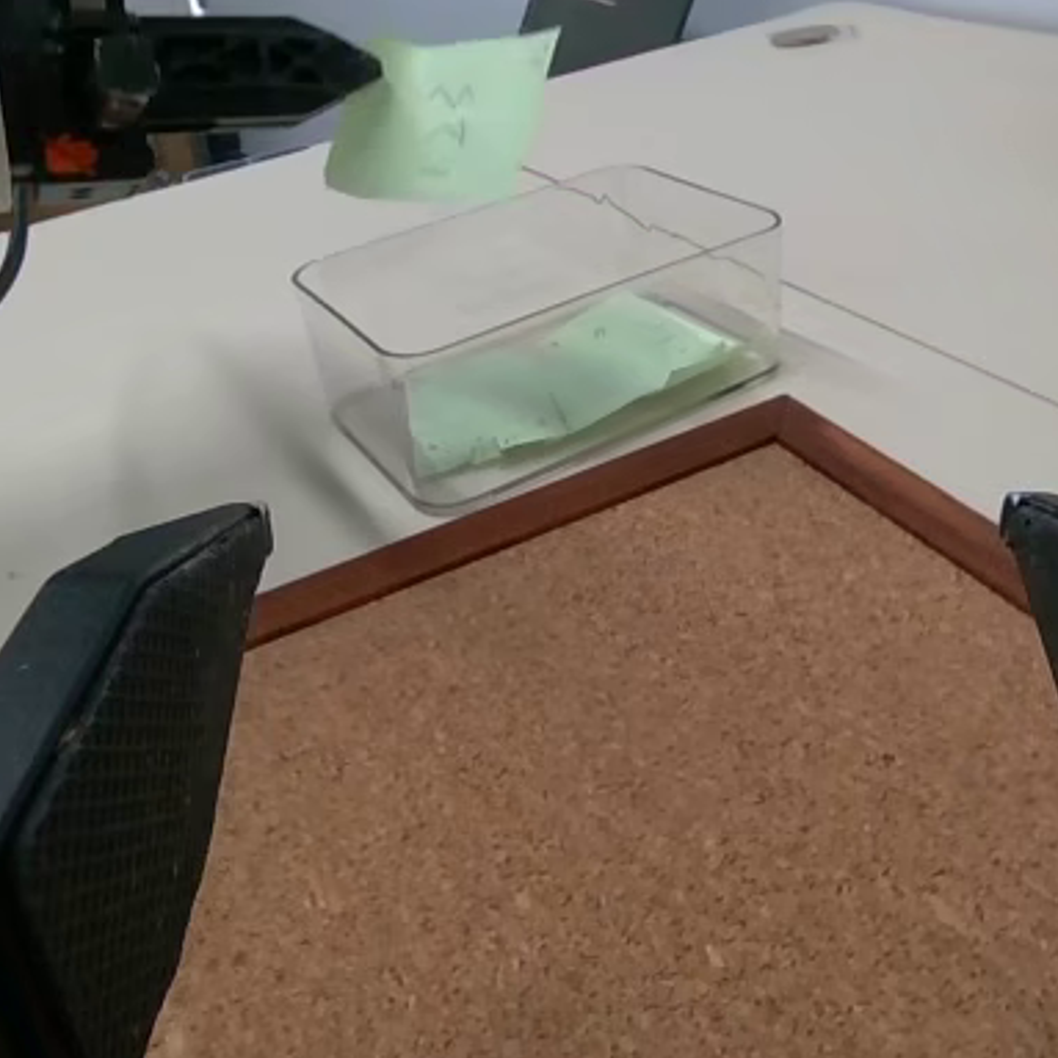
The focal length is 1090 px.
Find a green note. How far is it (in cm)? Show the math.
Pixel: (443, 131)
Edge pixels: (346, 113), (540, 113)
Span in pixels = 540 - 346 = 194 px
Actual span ~ 5.7 cm
Depth = focal length * actual span / span in pixels = 1090 * 5.7 / 194 = 32.0 cm
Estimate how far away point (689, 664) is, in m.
0.247
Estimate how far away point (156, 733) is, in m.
0.073
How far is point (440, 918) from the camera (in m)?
0.199
